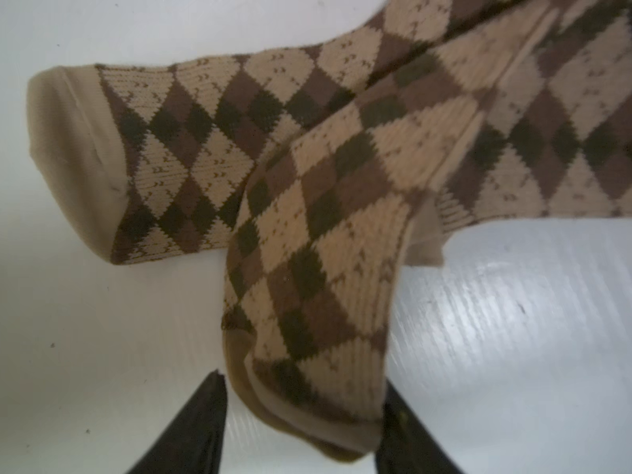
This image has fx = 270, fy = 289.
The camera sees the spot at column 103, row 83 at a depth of 11.0 centimeters.
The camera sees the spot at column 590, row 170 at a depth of 9.8 centimeters.
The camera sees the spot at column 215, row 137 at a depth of 10.9 centimeters.
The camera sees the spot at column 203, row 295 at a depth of 11.9 centimeters.
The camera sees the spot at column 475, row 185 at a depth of 9.7 centimeters.
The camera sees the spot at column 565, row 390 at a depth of 10.9 centimeters.
